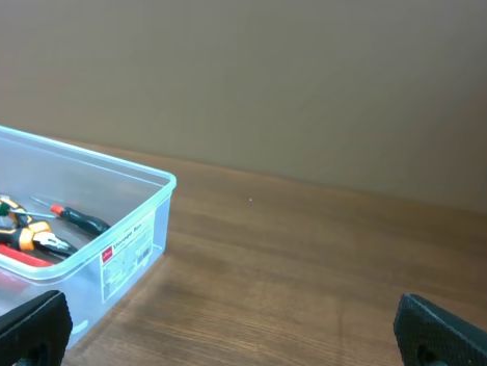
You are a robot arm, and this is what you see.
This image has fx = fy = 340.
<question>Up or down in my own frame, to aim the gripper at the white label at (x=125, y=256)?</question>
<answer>down</answer>
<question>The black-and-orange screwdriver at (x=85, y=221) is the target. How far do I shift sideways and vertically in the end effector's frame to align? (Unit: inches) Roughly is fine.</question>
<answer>left: 7 / down: 5</answer>
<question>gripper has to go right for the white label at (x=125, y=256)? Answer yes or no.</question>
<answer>no</answer>
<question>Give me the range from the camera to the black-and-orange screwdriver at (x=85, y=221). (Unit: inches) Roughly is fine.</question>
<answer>16</answer>
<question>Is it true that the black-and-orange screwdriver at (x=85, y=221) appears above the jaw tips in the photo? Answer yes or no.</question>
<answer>yes</answer>
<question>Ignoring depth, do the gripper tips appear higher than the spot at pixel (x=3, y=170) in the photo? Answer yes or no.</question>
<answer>no</answer>
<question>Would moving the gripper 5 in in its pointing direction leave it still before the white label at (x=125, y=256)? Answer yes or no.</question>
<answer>yes</answer>
